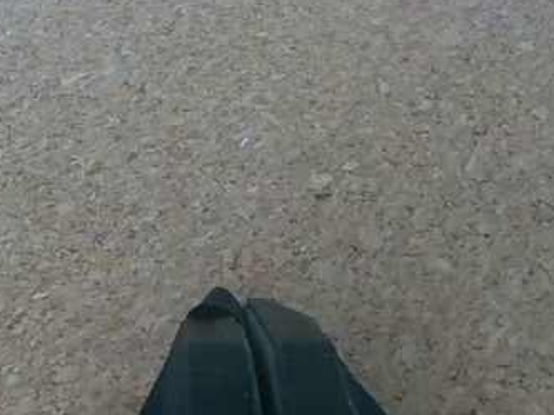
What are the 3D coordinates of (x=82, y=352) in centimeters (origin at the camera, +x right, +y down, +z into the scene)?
(-3.1, 2.3, 10.1)

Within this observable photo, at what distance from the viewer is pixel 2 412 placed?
0.308 feet

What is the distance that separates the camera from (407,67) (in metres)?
0.150

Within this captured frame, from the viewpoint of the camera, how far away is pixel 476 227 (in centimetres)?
12.1

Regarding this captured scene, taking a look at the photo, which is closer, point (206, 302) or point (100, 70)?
point (206, 302)

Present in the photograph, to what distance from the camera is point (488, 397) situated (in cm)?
10.0

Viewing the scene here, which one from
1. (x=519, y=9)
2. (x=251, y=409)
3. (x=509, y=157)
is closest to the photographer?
(x=251, y=409)

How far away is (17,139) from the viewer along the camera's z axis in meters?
0.133

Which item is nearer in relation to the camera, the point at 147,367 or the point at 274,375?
the point at 274,375

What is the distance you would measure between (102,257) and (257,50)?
0.064 m

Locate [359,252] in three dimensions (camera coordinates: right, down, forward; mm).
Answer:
(14, 8, 117)

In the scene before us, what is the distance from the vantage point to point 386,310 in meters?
0.109

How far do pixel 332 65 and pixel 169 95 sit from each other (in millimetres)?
36

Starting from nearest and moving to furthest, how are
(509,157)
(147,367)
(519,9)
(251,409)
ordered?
(251,409) < (147,367) < (509,157) < (519,9)

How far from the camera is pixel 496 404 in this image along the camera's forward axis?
0.327ft

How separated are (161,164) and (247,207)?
20 mm

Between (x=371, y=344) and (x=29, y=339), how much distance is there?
0.181 feet

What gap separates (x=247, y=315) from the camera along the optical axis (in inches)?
3.59

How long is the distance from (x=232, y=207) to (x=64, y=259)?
0.032 metres

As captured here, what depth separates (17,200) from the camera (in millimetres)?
122

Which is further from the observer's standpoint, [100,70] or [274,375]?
[100,70]

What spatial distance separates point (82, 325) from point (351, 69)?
0.082 metres

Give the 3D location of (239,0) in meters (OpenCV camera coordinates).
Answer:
(-0.009, -0.050, 0.165)
